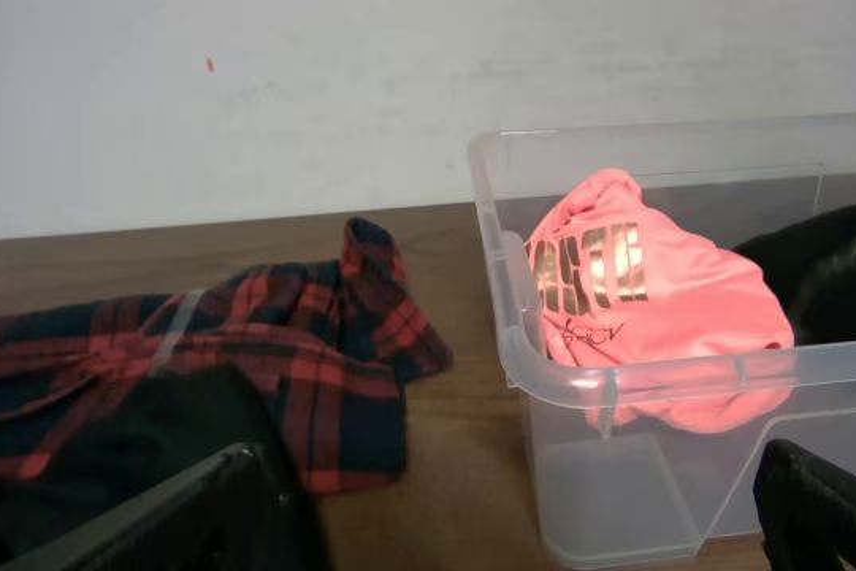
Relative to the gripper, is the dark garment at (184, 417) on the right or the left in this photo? Left
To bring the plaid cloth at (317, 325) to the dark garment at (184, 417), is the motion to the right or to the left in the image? Left
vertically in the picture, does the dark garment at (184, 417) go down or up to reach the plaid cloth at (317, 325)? Up
